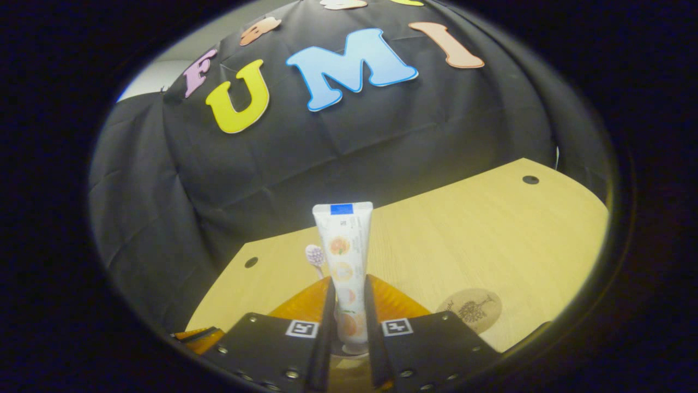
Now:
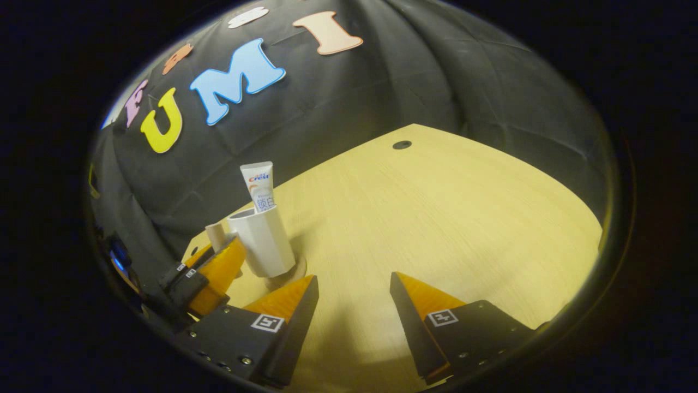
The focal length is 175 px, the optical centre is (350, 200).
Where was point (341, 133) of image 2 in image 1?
[468, 155]
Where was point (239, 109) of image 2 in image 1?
[355, 100]
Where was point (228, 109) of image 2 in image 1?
[341, 97]
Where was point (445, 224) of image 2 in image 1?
out of view
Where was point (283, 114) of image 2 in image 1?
[414, 119]
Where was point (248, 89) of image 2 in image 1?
[372, 80]
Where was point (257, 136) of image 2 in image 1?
[378, 137]
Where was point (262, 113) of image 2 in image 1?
[389, 112]
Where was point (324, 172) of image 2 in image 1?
[459, 195]
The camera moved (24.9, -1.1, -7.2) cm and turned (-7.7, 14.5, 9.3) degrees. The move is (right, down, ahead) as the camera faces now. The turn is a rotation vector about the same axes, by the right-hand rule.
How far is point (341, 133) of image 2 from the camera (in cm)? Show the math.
In image 1: (468, 155)
Lens distortion: too large to triangulate
Estimated depth ≈ 56.1 cm
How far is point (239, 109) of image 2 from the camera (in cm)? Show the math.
In image 1: (355, 100)
Lens distortion: too large to triangulate
Estimated depth ≈ 43.4 cm
